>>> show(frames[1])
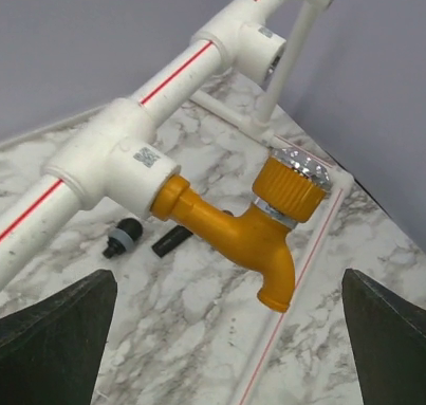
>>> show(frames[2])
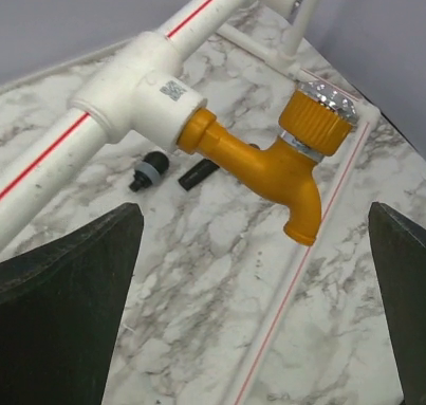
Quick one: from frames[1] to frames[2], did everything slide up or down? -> Up
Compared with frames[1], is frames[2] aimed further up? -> No
